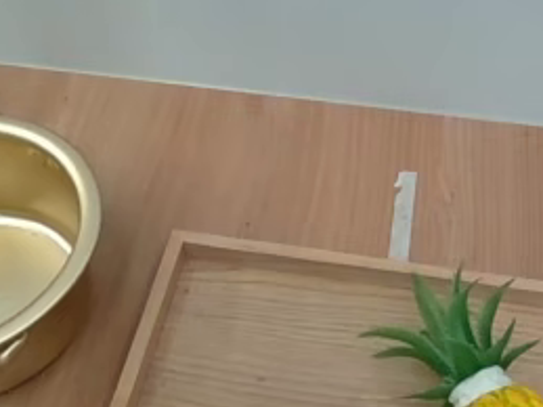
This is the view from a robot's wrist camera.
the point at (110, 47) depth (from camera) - 0.575 m
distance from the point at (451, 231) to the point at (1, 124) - 0.265 m
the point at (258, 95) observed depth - 0.578 m
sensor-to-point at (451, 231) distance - 0.491 m
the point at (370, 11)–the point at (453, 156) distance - 0.108 m
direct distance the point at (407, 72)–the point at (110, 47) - 0.203 m
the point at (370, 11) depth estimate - 0.510 m
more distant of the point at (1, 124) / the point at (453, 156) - the point at (453, 156)
